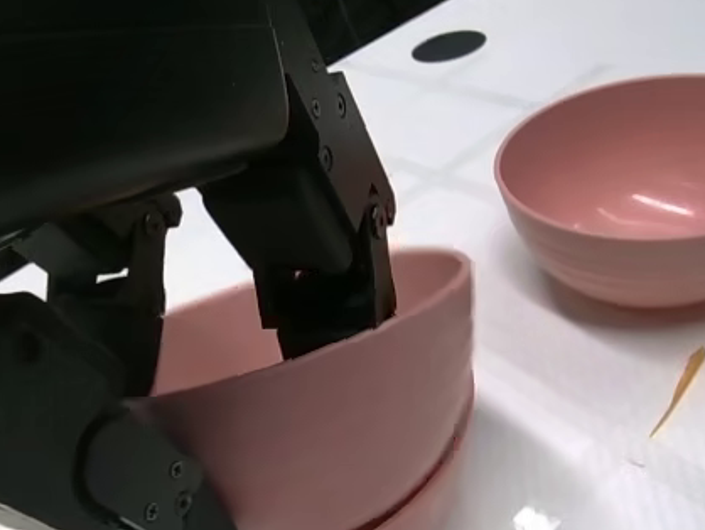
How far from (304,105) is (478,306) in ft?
0.690

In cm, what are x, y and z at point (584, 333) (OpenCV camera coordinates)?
(9.4, 2.8, 27.8)

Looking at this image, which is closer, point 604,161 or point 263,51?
point 263,51

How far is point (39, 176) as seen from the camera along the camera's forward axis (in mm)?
61

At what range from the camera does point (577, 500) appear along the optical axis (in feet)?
0.723

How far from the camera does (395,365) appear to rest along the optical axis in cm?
14.0

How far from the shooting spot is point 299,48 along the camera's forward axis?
0.366 feet

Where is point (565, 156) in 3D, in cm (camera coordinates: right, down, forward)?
(9.6, -4.9, 31.6)

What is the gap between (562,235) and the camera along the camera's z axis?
24.5 centimetres

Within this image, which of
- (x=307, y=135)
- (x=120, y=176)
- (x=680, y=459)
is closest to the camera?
(x=120, y=176)

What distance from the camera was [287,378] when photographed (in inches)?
4.94

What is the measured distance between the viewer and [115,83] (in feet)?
0.222

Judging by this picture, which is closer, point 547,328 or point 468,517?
point 468,517

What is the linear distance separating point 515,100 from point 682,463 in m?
0.288

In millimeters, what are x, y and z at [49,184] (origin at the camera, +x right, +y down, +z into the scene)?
(-29, -8, 62)

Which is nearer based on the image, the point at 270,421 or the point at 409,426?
the point at 270,421

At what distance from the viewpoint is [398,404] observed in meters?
0.146

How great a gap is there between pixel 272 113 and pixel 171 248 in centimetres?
34.4

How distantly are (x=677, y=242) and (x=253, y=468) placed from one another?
16.6 cm

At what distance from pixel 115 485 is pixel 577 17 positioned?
530mm

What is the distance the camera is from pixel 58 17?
63mm

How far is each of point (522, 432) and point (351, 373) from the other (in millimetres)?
136

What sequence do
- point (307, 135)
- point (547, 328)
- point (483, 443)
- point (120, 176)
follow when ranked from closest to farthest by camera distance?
point (120, 176)
point (307, 135)
point (483, 443)
point (547, 328)
